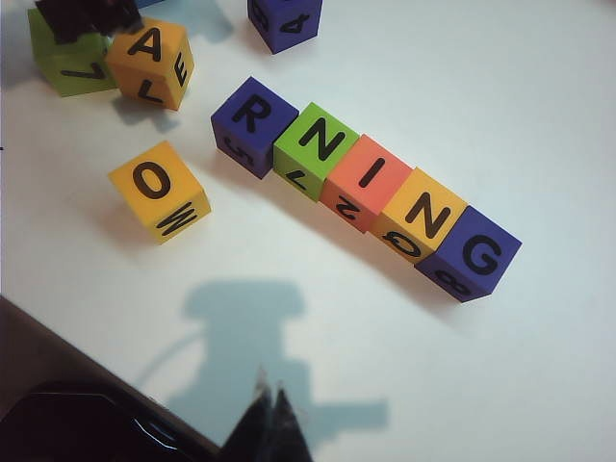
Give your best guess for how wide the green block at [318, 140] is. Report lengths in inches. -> 1.8 in
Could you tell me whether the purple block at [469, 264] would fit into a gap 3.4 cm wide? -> no
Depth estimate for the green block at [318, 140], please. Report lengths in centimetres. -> 32.4 cm
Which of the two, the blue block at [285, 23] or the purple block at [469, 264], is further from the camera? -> the blue block
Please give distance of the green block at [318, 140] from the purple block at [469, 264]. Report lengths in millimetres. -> 142 mm
